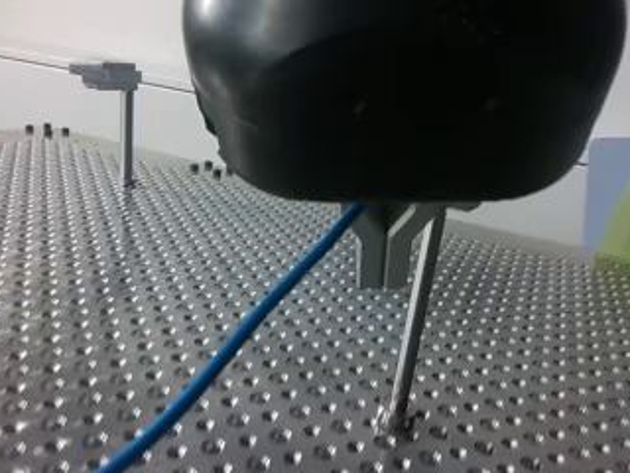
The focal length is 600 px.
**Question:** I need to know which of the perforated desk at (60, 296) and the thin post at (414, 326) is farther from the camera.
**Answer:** the perforated desk

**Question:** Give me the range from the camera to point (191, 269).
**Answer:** 41.0 cm

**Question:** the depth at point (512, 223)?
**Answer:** 104.9 cm

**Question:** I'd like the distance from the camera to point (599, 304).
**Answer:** 44.9 cm

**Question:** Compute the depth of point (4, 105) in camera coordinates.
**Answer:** 145.3 cm

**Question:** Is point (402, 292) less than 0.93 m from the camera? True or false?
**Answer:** true

